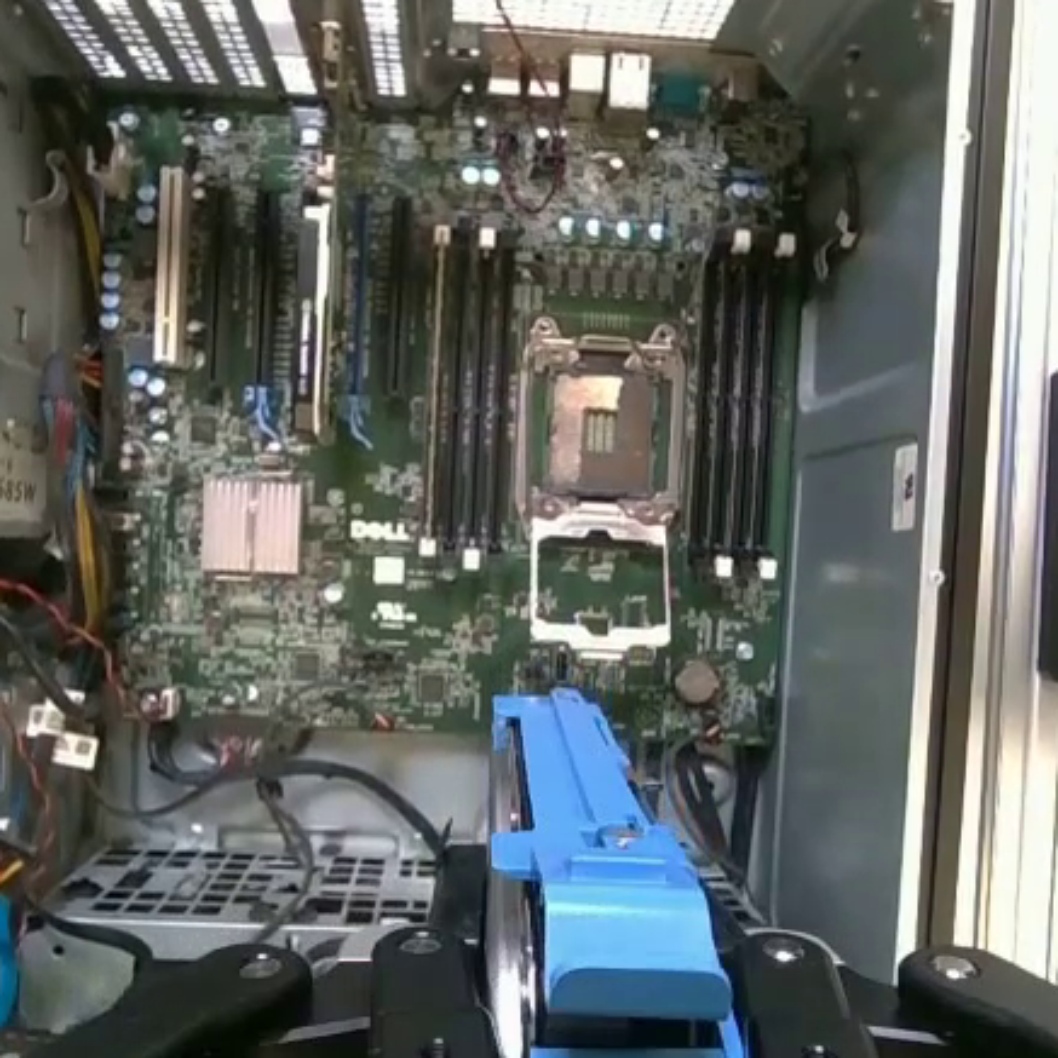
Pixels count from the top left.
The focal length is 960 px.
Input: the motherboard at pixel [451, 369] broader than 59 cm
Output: no
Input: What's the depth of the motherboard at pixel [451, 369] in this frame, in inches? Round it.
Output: It's about 17 in away.
